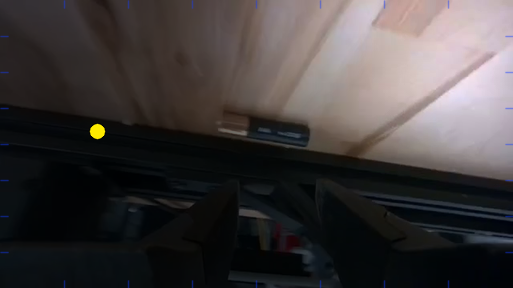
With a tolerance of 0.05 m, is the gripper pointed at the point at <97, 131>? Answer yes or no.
No
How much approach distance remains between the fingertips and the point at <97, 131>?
0.036 m
